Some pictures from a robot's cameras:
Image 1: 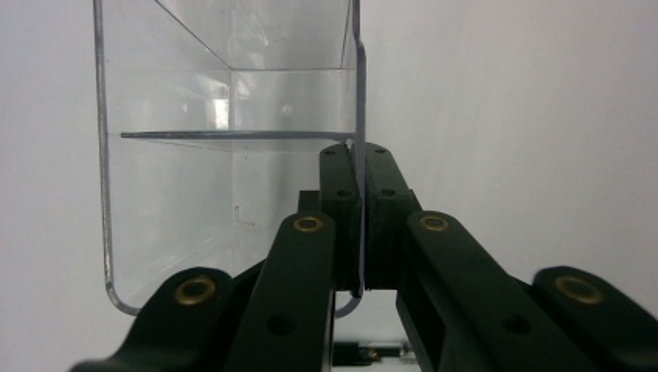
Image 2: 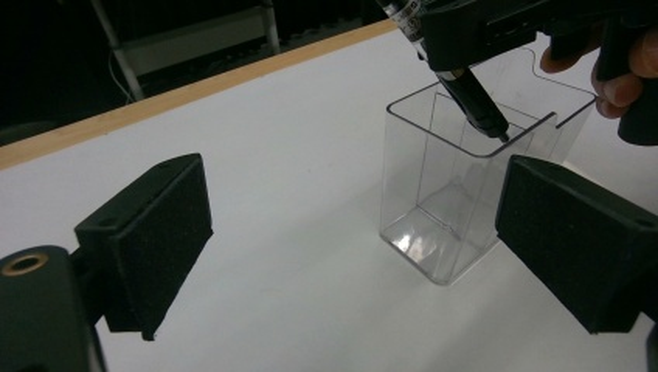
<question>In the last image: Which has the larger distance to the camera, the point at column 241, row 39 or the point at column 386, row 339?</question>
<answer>point at column 241, row 39</answer>
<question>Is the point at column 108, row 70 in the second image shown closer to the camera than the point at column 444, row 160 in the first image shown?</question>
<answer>Nope.</answer>
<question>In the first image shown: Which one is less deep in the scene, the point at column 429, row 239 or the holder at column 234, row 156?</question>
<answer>point at column 429, row 239</answer>
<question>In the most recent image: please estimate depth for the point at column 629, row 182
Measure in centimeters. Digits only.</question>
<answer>26.9</answer>
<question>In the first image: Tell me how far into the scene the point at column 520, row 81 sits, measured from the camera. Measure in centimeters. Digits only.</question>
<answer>20.0</answer>
